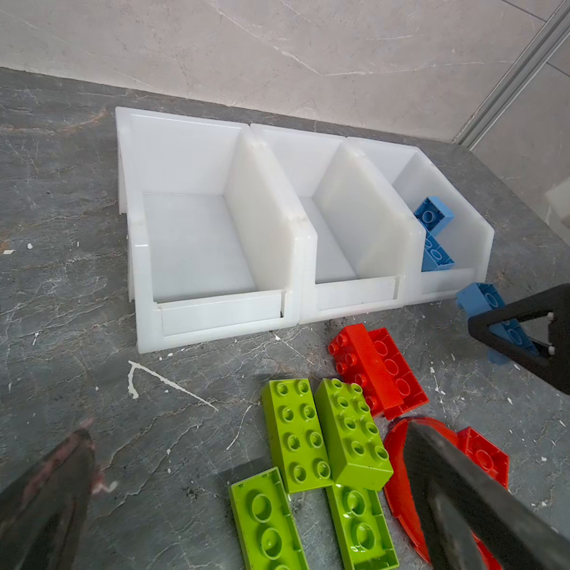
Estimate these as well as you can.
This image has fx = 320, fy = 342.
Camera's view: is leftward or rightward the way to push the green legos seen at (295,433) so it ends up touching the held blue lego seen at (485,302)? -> rightward
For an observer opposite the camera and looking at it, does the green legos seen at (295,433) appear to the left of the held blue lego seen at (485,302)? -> no
